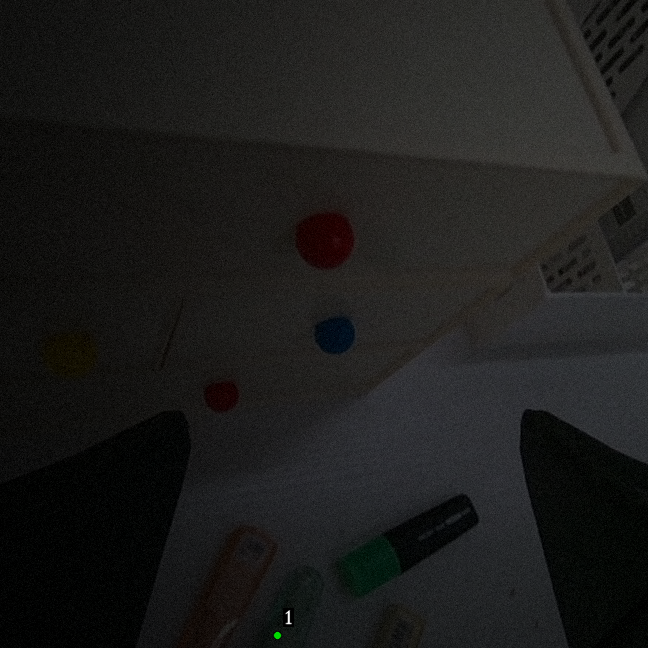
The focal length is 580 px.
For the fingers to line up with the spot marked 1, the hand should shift 5 centimeters left.
